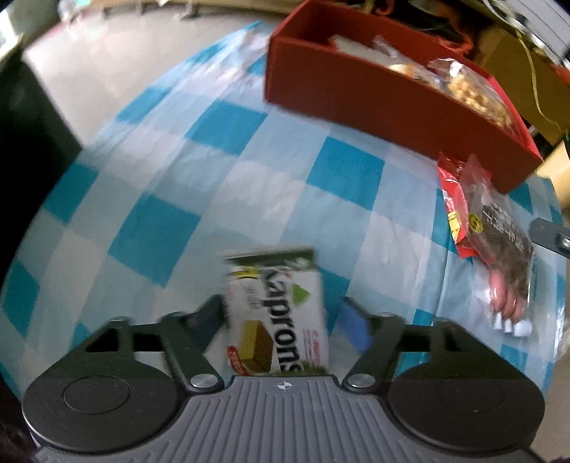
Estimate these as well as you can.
camera range to point [88, 345] - 6.6 centimeters.
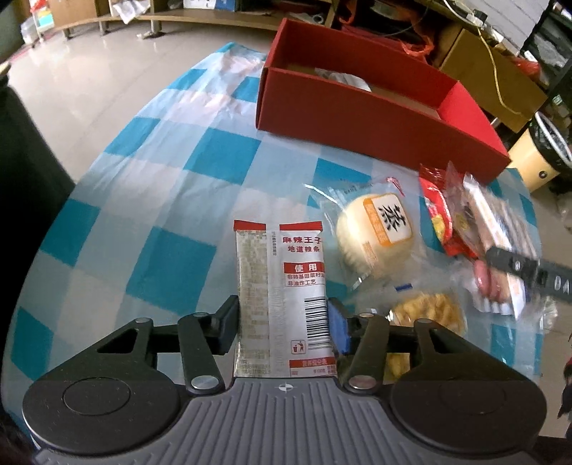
camera range to point [371, 356] - 7.2 centimeters.
